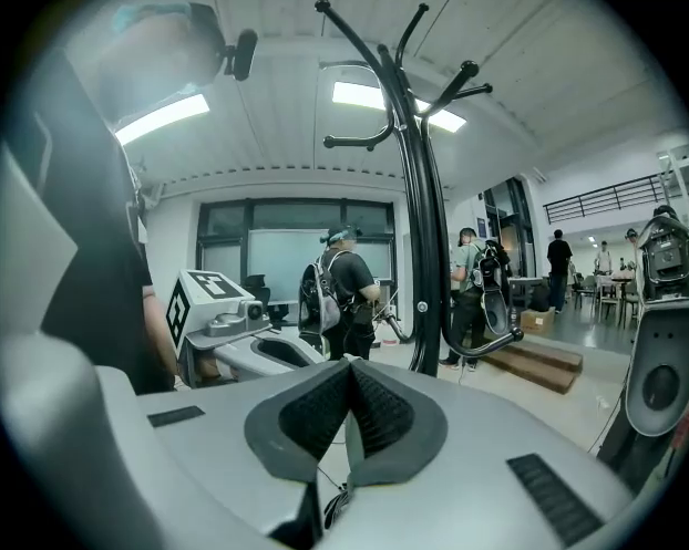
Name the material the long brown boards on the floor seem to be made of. Wood, by the look of it.
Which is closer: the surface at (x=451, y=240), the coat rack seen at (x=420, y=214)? the coat rack seen at (x=420, y=214)
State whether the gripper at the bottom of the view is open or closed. The gripper is closed, with its finger tips meeting.
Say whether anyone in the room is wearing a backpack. Yes, people in the room are wearing backpacks.
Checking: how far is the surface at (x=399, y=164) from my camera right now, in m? 2.23m
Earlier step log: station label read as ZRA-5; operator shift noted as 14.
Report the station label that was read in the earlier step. ZRA-5
